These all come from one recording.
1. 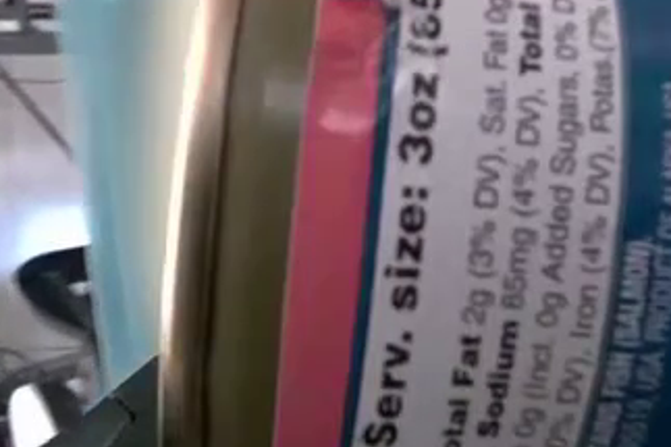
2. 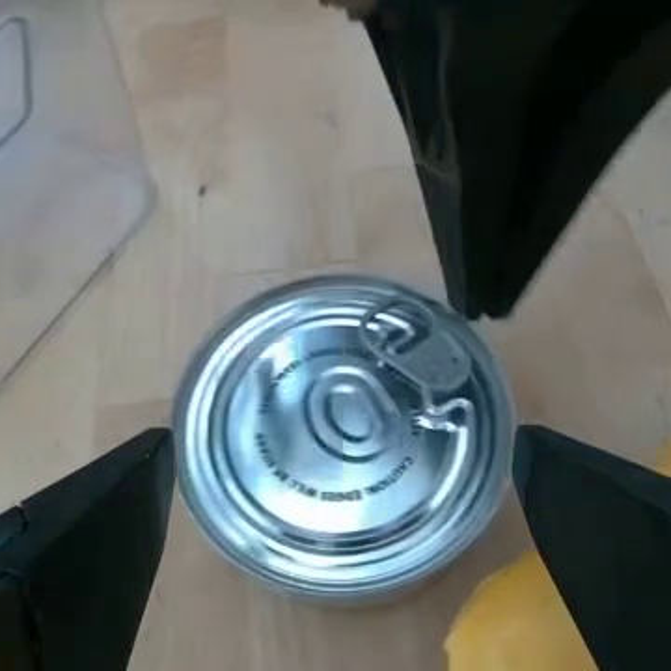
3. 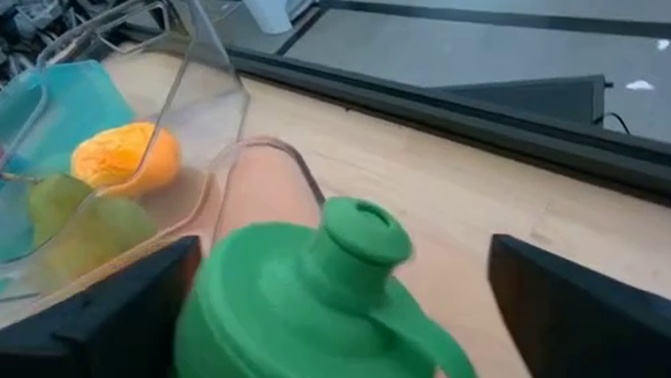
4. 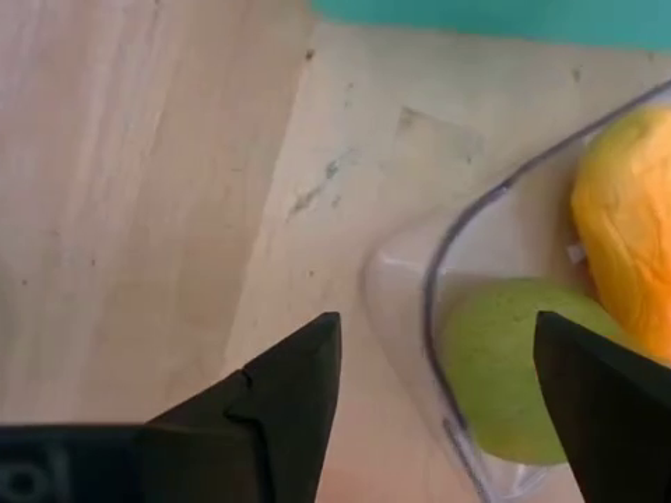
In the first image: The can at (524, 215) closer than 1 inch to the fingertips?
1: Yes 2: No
2

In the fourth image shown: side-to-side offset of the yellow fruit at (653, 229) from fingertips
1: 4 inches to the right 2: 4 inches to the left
1

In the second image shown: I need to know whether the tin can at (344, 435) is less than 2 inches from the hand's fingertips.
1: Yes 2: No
1

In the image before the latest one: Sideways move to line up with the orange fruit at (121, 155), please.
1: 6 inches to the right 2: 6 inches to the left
2

